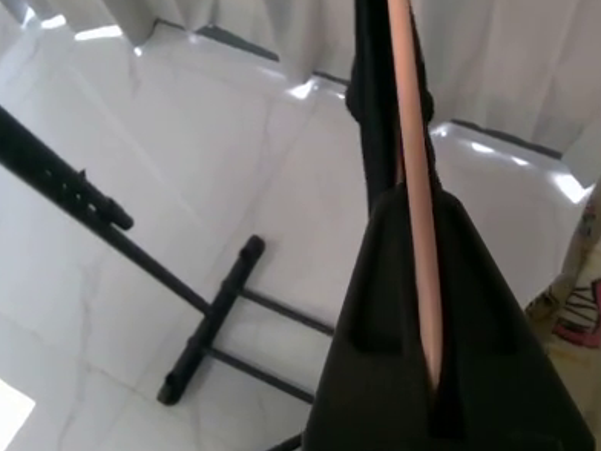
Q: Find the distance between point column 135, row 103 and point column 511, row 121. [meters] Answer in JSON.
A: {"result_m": 1.025}
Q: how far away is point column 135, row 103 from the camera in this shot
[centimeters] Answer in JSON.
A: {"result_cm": 146.4}
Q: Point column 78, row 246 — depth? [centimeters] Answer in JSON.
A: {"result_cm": 130.4}
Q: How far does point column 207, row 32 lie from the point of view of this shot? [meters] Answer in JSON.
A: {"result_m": 1.501}
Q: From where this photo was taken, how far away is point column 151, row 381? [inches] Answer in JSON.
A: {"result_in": 44.7}
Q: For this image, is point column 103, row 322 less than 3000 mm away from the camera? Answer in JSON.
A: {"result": true}
